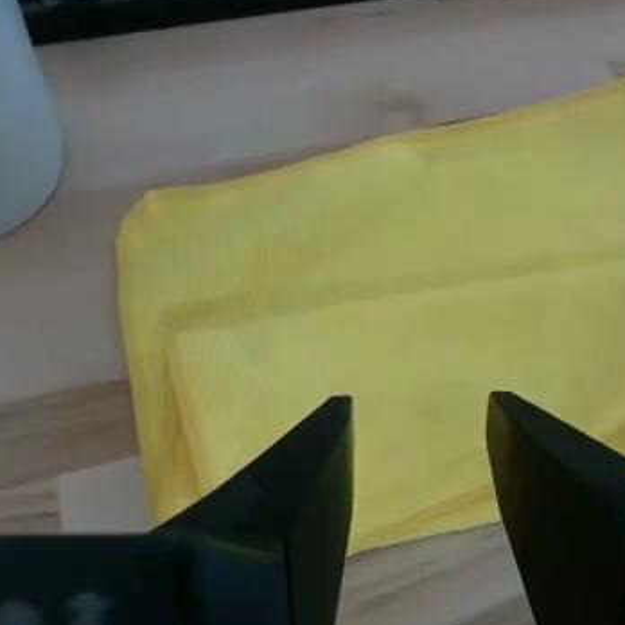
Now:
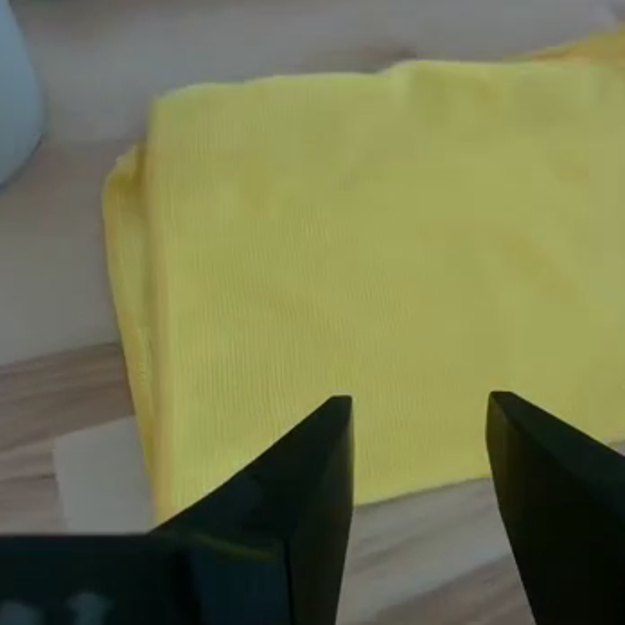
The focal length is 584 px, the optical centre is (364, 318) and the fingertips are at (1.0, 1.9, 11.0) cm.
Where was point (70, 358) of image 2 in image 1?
[79, 396]
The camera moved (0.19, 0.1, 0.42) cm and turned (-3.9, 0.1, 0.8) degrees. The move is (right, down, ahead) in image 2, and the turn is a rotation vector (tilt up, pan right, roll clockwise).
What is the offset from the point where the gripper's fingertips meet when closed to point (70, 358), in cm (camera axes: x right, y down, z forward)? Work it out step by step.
Same point in image 1: (79, 396)
Lens distortion: small, but the point shifts too little to triangulate reliably
Depth ≈ 23.6 cm
Right of the camera = (x - centre x) × depth / focal length = (70 - 364) × 23.6 / 584 = -11.9 cm
Down from the camera = (y - centre y) × depth / focal length = (358 - 318) × 23.6 / 584 = 1.6 cm
From the fingertips = (right, down, depth) - fingertips = (-11.9, 1.6, 23.6) - (1.0, 1.9, 11.0) = (-12.9, -0.3, 12.6) cm
Between the fingers? no
